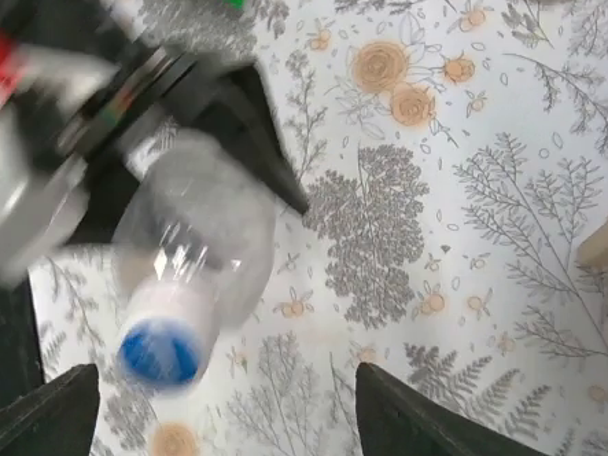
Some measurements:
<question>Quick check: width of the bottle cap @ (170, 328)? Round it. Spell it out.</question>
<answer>Three centimetres</answer>
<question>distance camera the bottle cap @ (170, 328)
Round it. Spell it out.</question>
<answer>Sixteen centimetres</answer>
